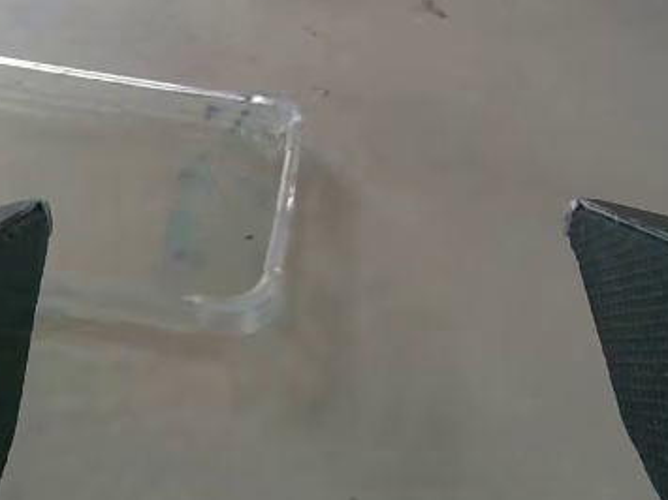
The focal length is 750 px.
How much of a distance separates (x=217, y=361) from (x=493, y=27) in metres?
0.136

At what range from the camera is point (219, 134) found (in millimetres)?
172

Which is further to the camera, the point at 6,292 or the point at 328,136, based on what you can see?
the point at 328,136

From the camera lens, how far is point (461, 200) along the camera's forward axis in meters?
0.172

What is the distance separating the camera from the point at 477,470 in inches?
5.16

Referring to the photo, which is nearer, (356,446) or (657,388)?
(657,388)

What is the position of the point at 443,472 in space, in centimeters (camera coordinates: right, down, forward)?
(1.8, 3.7, 13.0)

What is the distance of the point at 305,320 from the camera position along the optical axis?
145 mm

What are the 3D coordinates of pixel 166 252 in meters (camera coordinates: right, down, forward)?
(-0.034, 0.001, 0.149)

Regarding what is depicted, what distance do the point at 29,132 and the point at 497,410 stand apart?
11.5 cm

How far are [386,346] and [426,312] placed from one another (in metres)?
0.012

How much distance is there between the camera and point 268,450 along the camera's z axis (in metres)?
0.128

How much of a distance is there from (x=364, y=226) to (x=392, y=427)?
0.046m

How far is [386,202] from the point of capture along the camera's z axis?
168 mm

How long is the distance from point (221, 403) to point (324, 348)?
23 mm

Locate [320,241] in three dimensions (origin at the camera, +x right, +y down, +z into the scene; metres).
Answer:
(-0.003, -0.002, 0.158)

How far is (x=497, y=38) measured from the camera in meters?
0.214

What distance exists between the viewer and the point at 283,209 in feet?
0.531

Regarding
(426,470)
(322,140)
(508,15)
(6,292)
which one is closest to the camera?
(6,292)

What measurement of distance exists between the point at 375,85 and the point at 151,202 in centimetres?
7.0

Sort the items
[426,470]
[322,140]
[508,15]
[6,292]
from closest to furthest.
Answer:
[6,292] → [426,470] → [322,140] → [508,15]

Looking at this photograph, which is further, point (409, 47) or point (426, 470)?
point (409, 47)

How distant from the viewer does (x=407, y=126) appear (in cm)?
18.4
